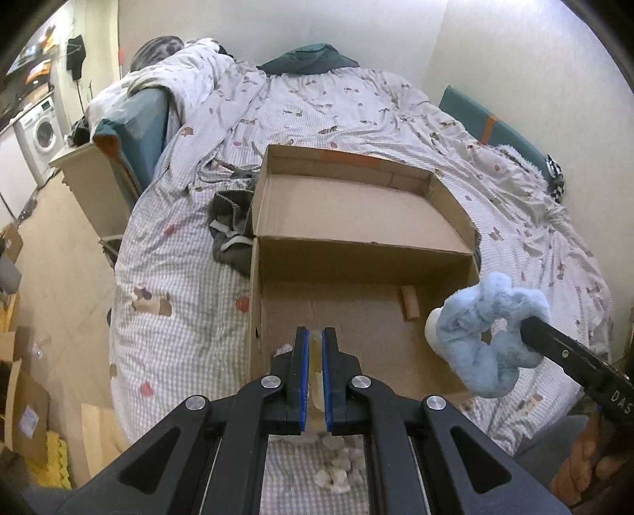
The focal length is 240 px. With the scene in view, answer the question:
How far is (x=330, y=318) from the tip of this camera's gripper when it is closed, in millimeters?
198

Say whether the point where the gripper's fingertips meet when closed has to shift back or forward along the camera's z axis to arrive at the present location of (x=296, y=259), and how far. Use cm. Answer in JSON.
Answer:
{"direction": "forward", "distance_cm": 15.1}

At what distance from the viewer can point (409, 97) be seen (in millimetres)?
1027

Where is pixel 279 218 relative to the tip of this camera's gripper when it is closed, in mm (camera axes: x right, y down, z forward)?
(-39, -93, 138)

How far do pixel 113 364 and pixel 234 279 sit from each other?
25.6 centimetres

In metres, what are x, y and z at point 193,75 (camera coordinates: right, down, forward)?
(-0.370, -0.597, 0.501)

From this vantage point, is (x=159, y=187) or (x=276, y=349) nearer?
(x=276, y=349)

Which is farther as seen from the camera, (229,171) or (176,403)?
(229,171)

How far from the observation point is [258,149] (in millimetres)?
581

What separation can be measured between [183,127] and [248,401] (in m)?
0.64

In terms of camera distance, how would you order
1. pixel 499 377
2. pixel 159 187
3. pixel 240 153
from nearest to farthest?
pixel 499 377
pixel 159 187
pixel 240 153

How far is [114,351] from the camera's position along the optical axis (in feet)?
0.92

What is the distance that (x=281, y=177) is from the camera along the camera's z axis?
359 millimetres

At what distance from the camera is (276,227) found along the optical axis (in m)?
0.26

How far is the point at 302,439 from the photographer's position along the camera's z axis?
233 millimetres

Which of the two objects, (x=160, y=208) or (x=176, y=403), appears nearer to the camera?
(x=176, y=403)

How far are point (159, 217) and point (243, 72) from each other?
100.0 cm

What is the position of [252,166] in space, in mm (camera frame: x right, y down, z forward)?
(-143, -239, 517)

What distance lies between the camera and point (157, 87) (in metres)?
0.38

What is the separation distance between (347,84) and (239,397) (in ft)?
4.31

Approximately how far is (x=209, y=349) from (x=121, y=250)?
28.3cm

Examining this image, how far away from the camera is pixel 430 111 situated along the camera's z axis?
0.95 m

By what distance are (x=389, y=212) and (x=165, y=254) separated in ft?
1.16

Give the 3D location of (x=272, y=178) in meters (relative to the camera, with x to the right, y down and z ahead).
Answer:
(-0.064, -0.139, 0.352)

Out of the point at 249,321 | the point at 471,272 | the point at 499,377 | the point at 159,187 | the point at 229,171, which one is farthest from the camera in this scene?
the point at 229,171

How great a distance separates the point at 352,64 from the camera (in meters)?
1.06

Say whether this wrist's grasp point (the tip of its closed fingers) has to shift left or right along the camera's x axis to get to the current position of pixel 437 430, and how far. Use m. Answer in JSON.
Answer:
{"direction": "right", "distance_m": 0.036}
